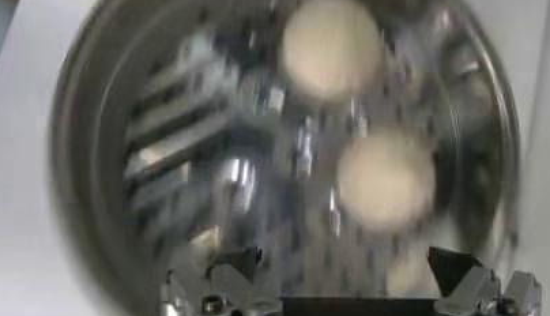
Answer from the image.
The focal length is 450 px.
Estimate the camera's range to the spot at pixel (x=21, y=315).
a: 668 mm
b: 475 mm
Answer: b
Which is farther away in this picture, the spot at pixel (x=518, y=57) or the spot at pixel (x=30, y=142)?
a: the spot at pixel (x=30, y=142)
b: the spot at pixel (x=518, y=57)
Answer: b
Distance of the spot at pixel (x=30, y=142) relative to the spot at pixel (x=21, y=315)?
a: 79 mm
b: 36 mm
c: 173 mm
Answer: c
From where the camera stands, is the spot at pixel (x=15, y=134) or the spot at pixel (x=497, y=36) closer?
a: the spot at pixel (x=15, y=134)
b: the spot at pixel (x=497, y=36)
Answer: a
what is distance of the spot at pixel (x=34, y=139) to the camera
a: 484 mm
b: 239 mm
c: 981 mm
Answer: a
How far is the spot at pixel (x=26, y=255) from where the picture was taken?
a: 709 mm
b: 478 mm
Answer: b
